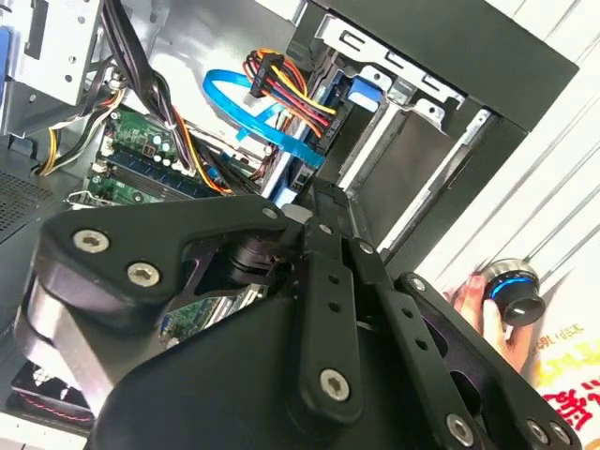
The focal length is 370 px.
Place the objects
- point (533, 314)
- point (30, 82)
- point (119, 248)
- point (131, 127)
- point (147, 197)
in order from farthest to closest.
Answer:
point (533, 314) > point (147, 197) > point (131, 127) > point (30, 82) > point (119, 248)

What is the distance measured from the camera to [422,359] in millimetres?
78

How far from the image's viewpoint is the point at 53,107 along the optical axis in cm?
24.6

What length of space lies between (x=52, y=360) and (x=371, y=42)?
17.5cm

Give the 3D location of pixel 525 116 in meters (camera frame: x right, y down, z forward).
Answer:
(0.116, -0.054, 0.187)

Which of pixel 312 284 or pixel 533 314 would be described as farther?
pixel 533 314

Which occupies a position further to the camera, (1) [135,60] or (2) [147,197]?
(2) [147,197]

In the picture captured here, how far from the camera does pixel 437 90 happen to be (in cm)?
18.7

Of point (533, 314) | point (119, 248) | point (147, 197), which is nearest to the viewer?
point (119, 248)

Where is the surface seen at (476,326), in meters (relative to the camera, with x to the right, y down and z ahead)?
(0.205, 0.119, 0.424)

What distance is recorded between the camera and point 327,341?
0.07 metres

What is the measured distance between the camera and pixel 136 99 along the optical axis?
13.42 inches

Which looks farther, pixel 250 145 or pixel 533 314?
pixel 533 314

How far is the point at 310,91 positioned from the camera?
10.06 inches

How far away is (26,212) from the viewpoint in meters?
0.31

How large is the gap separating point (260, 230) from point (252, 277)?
1.5 centimetres

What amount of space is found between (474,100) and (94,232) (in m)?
0.18

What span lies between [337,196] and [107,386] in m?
0.11

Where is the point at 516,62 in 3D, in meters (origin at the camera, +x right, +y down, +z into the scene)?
(0.104, -0.077, 0.176)

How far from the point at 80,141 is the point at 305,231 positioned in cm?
32.1

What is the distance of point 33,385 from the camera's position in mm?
331

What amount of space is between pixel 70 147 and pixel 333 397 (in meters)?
0.39

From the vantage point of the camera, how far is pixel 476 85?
0.18m
